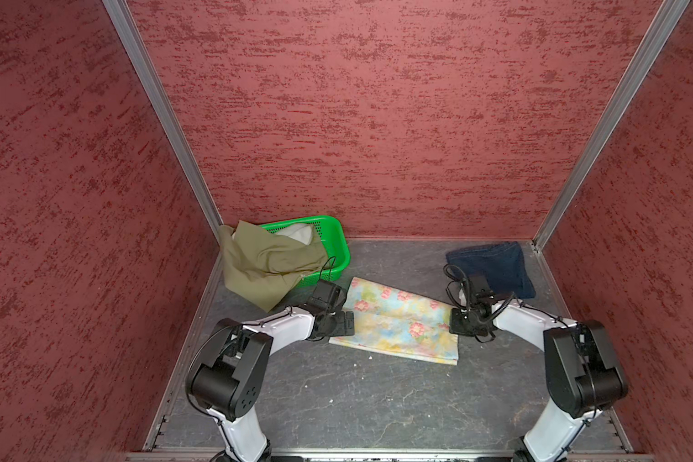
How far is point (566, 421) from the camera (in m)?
0.539
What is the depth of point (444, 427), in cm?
82.6
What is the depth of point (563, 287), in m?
1.146
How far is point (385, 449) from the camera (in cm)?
79.8
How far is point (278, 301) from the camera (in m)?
0.975
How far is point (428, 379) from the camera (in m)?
0.906
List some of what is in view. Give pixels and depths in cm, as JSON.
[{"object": "olive green skirt", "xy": [262, 265], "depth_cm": 114.1}, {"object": "blue denim skirt", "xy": [507, 269], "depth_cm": 111.0}]
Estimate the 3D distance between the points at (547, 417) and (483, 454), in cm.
37.9
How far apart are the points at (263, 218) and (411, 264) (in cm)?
55.9
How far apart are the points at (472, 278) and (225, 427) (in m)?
0.605
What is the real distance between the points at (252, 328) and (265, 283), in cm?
46.3
